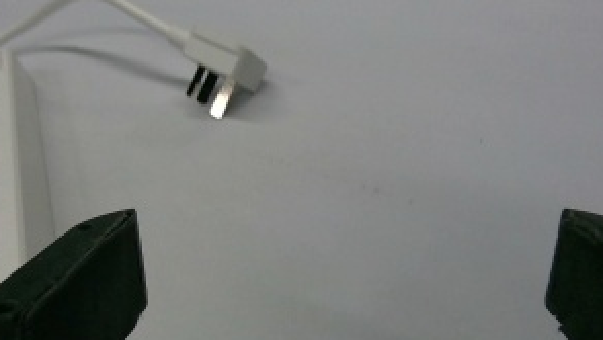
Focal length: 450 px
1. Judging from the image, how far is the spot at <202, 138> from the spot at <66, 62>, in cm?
roughly 14.6 cm
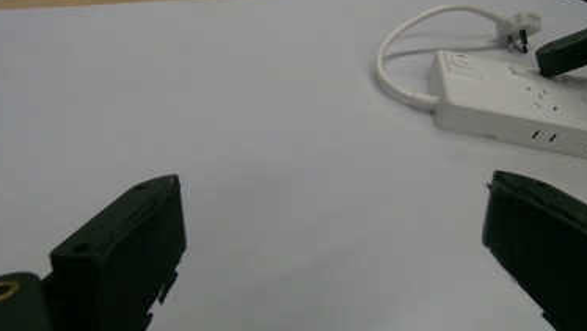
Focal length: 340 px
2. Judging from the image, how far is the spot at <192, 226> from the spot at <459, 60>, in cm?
roughly 25.5 cm
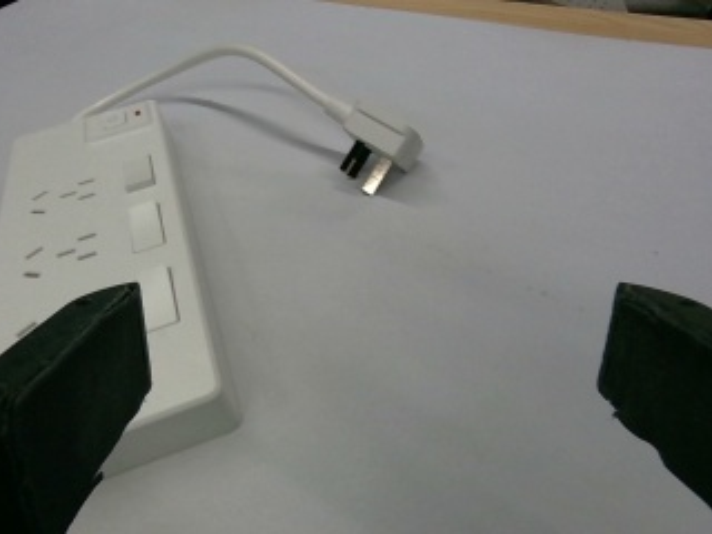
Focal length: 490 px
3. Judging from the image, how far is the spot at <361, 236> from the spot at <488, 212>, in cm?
roughly 6.1 cm
